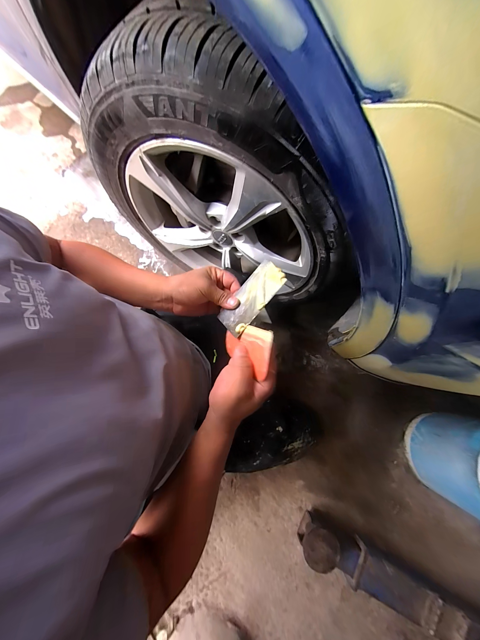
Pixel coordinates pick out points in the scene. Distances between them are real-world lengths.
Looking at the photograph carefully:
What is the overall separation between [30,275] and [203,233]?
46.0 centimetres

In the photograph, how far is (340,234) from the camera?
381mm

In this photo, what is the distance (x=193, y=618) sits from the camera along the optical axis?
2.079 feet

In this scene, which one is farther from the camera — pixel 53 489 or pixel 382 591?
pixel 382 591

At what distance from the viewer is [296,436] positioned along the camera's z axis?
0.550 meters

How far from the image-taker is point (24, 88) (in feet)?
3.471

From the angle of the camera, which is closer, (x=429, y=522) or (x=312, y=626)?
(x=312, y=626)

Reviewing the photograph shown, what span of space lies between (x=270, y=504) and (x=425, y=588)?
457mm

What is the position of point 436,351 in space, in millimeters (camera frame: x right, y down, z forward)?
(257, 41, 282)

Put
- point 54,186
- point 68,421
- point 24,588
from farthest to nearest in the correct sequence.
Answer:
1. point 54,186
2. point 68,421
3. point 24,588

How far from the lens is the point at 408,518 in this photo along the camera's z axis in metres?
0.726

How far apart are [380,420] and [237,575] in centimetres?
69.6

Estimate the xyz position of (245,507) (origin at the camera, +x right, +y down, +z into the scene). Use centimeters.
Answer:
(2.0, 62.4, 72.0)

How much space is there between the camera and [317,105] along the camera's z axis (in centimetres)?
16.4

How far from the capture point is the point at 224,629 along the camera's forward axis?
621 mm

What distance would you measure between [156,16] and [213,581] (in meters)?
1.255

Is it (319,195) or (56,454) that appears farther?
(319,195)

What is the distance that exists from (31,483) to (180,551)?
25.8 cm

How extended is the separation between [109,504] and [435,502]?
108.5cm

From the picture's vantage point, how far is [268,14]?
0.139 meters

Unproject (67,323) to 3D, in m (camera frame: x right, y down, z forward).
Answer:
(-0.169, 0.004, 0.211)

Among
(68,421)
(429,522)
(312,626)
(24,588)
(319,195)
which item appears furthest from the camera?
(429,522)

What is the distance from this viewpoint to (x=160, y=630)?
631 mm
